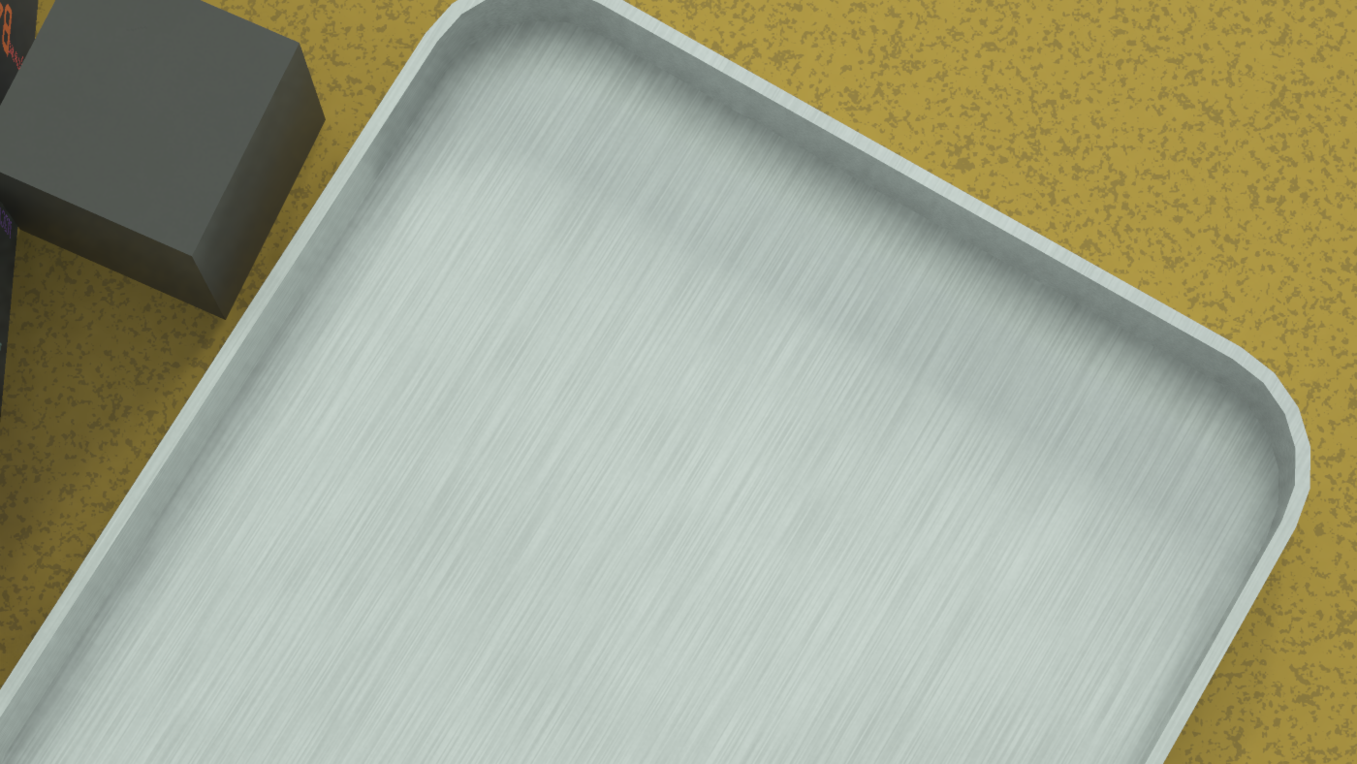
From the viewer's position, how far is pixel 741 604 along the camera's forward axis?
64.6 centimetres

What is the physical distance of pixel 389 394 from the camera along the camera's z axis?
2.155ft

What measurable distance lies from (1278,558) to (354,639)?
17.6 cm

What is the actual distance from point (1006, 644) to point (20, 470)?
0.640ft

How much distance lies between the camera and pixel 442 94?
672 millimetres

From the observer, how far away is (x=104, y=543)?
63.1cm

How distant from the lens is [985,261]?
66.3 centimetres

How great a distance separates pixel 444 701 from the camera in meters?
0.64

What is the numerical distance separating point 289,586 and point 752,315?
0.10 metres

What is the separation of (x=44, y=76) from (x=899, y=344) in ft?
0.57

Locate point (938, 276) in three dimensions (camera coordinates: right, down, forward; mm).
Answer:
(51, -21, 662)

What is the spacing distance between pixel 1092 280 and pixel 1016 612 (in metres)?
0.07

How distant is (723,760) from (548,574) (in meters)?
0.05

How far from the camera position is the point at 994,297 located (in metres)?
0.66

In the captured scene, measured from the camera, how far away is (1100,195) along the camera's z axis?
669mm

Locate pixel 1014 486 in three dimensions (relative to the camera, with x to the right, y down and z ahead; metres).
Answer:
(0.065, 0.020, 0.652)

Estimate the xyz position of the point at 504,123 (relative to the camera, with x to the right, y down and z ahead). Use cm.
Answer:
(-3.5, -5.2, 67.0)

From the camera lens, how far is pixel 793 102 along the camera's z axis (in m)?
0.65
